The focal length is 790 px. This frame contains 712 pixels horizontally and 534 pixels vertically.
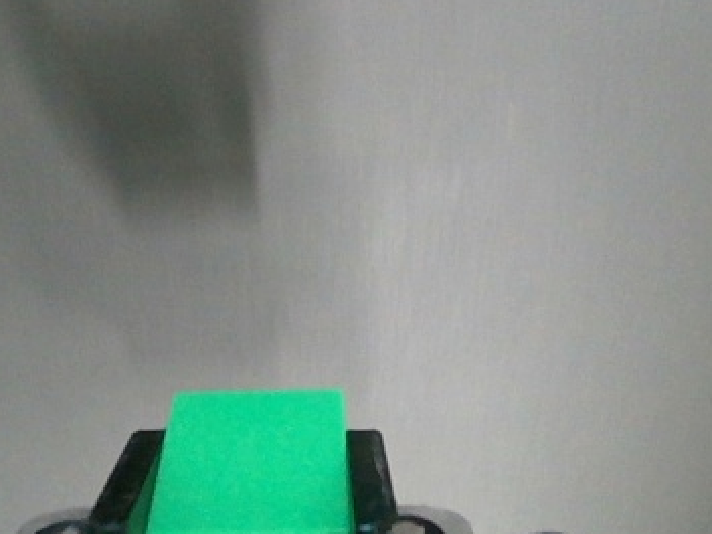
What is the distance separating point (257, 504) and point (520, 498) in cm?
17.2

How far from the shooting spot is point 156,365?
230mm

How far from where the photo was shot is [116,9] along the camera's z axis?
0.17 m

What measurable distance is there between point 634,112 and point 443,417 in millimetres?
113

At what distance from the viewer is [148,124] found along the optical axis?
0.18 meters

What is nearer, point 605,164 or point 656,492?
point 605,164

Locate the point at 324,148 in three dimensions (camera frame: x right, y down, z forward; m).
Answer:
(-0.008, -0.029, 0.193)

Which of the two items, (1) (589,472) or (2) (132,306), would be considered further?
(1) (589,472)

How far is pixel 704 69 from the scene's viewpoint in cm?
19.2

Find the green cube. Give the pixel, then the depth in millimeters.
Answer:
[251,518], 135 millimeters

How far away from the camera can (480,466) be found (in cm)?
27.3

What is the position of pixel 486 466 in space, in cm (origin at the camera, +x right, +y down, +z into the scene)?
(4.4, 6.7, 27.4)

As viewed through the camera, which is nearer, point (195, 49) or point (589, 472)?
point (195, 49)

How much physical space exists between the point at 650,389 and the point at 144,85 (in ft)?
0.60

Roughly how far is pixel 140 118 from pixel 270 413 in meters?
0.08

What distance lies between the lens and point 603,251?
0.22 meters

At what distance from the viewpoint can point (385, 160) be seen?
19.7cm

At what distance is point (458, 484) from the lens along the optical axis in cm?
27.8
